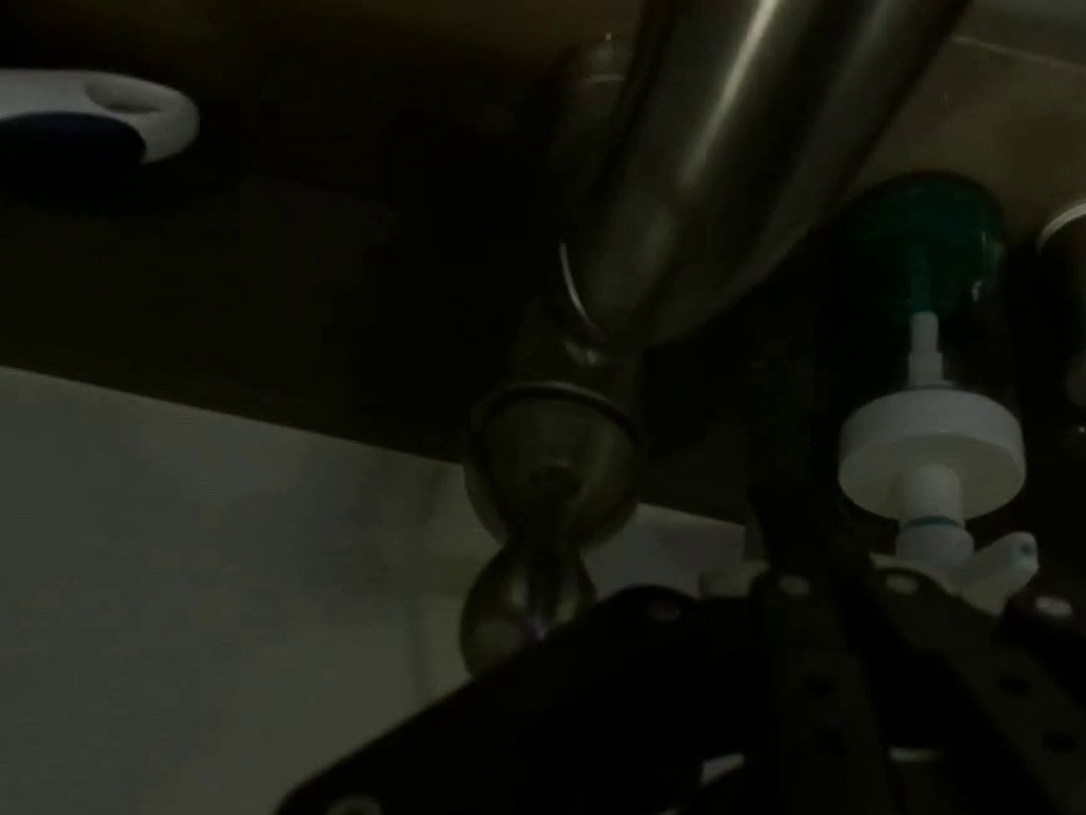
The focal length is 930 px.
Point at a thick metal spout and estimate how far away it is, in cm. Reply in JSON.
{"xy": [768, 84], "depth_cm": 10.8}
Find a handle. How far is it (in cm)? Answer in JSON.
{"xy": [82, 118], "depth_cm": 31.3}
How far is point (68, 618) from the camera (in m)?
0.320
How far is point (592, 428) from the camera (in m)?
0.245
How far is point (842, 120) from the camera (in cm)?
11.0
